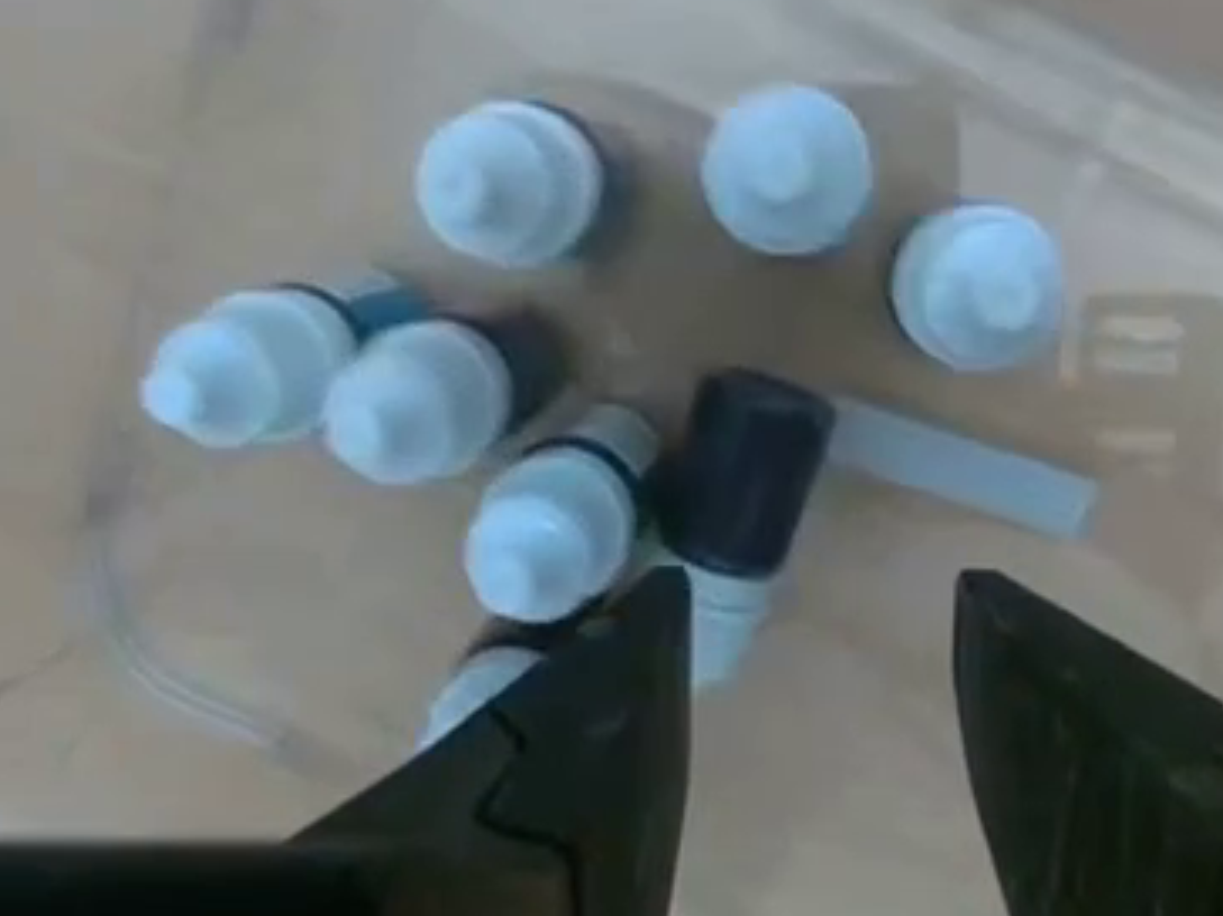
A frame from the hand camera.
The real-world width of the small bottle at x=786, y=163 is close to 17 millimetres.
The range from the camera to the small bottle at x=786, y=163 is 105 millimetres.
